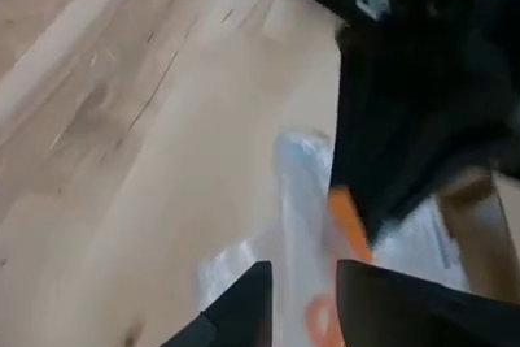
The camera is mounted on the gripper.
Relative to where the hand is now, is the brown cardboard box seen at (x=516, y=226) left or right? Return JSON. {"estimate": "right"}
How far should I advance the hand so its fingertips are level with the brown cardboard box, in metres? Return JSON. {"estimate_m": 0.208}
